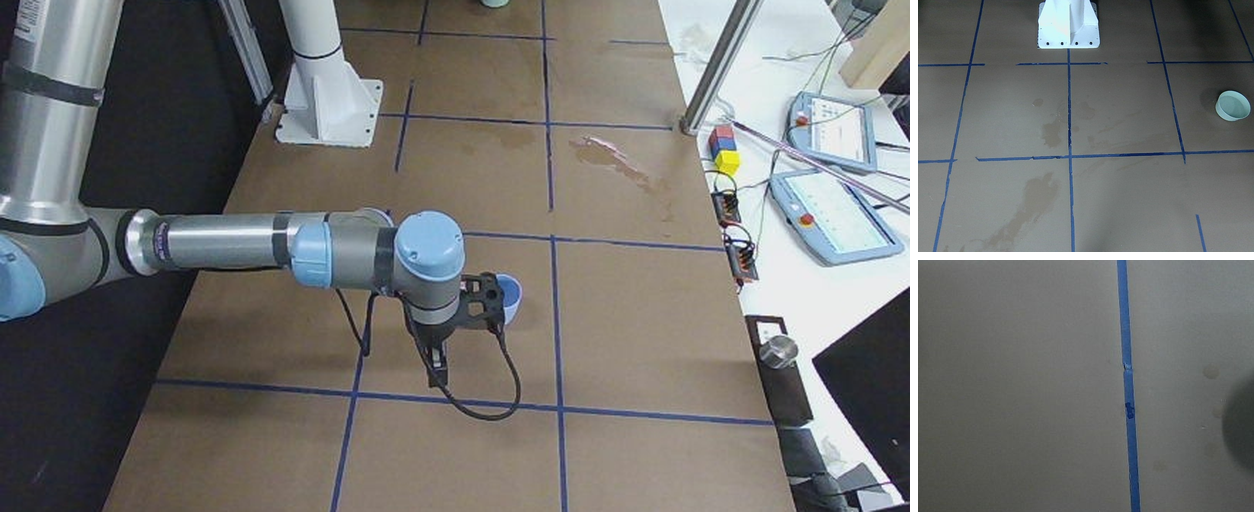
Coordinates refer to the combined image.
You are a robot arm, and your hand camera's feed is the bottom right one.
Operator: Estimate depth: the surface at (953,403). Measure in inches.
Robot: 14.9
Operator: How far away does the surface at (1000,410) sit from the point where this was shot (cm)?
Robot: 37.9
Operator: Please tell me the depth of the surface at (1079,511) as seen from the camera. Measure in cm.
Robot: 38.8
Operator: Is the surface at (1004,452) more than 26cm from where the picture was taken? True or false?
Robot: true
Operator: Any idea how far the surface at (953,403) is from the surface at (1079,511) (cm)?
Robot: 17.8
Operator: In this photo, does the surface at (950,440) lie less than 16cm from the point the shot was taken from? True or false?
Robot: false
